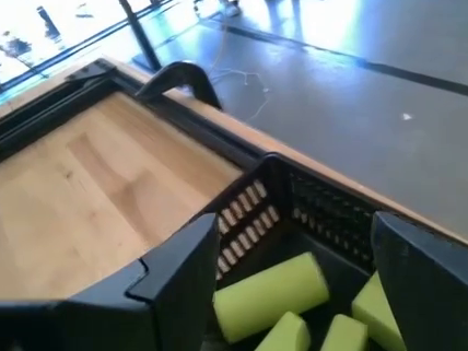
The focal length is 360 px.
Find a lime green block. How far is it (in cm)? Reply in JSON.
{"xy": [344, 344], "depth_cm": 16.1}
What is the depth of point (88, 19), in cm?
308.6
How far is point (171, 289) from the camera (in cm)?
6.7
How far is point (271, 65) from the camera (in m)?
2.301
